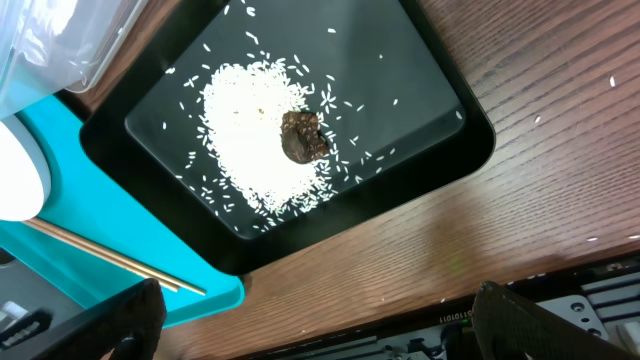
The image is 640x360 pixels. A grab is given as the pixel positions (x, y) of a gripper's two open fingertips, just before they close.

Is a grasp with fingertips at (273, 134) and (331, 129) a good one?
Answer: Yes

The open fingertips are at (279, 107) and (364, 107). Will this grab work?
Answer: No

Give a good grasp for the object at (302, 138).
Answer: [[274, 140], [334, 133]]

